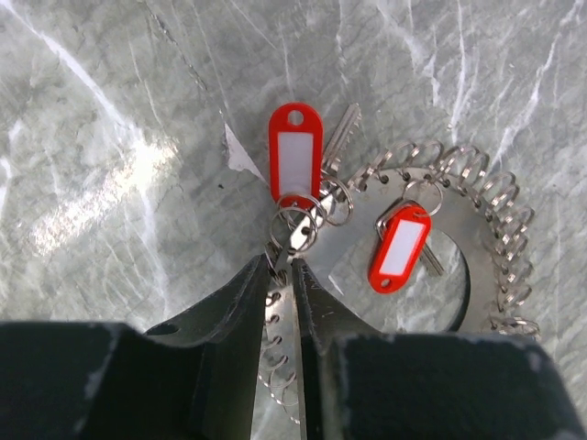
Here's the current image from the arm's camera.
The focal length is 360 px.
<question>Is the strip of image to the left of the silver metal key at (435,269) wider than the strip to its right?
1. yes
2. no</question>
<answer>1</answer>
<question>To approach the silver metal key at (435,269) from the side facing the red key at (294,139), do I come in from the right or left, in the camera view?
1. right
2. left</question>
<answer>2</answer>
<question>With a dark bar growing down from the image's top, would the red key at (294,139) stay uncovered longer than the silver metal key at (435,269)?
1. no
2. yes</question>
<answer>1</answer>
